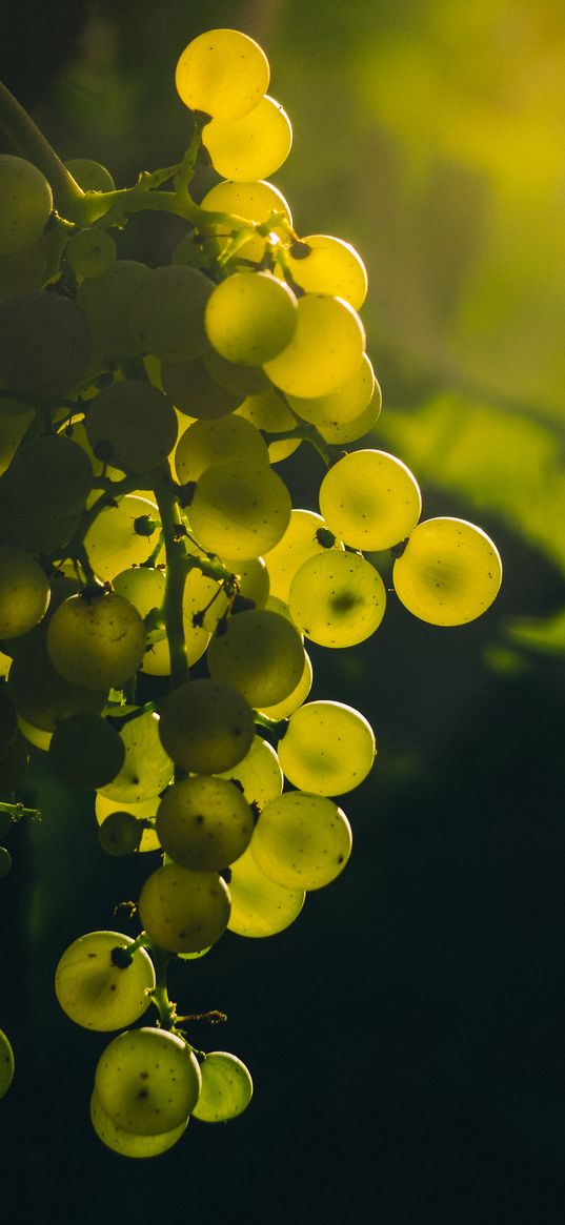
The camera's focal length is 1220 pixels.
From the lens, the green grape at (447,572) is about 168 millimetres away.
Relative to the camera, point (325,127) sits at a depth of 213 millimetres.
A string stretched from the green grape at (447,572) to point (231,6) would measure 108 millimetres.
Point (231,6) appears at a camera distance of 205 millimetres.
